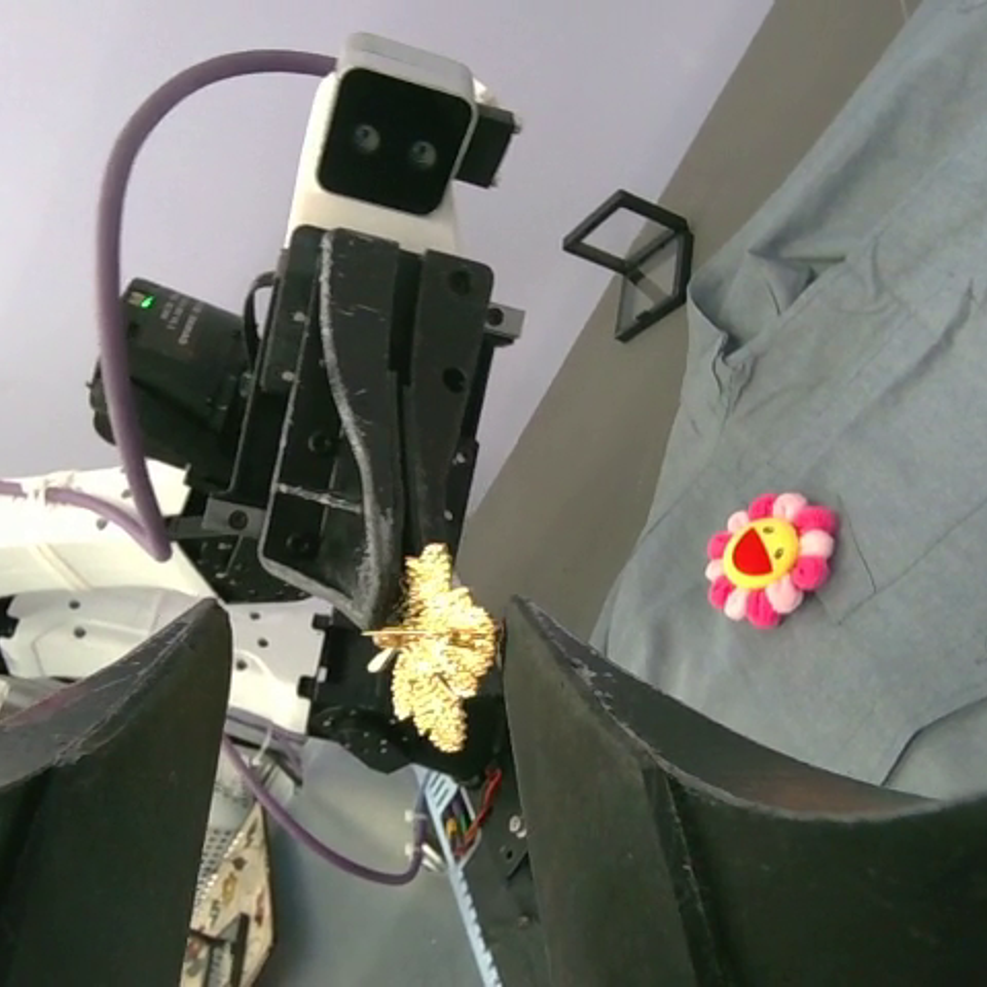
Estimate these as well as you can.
> The arm nudges the round plush flower brooch at pixel (772, 550) directly toward the small gold glittery brooch at pixel (439, 652). In which image direction does the round plush flower brooch at pixel (772, 550) move, left or right?
1. left 2. right
1. left
> Pulling the round plush flower brooch at pixel (772, 550) to centre it in the picture: is the trailing edge its right or left side?
1. left 2. right
2. right
> If a function returns true when its first argument is farther from the camera, does `check(the round plush flower brooch at pixel (772, 550), the small gold glittery brooch at pixel (439, 652))` return true?
1. yes 2. no
1. yes
> In a camera coordinate system whose z axis points into the scene, would the round plush flower brooch at pixel (772, 550) sit at a lower z than the small gold glittery brooch at pixel (439, 652)?
1. yes 2. no
2. no
